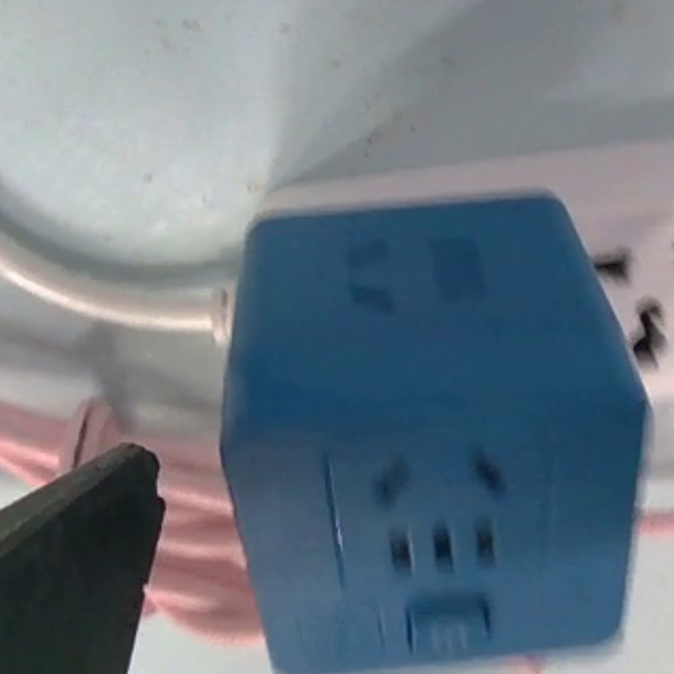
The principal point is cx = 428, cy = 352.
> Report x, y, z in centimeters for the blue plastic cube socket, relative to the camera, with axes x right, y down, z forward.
(0.1, 0.6, 12.4)
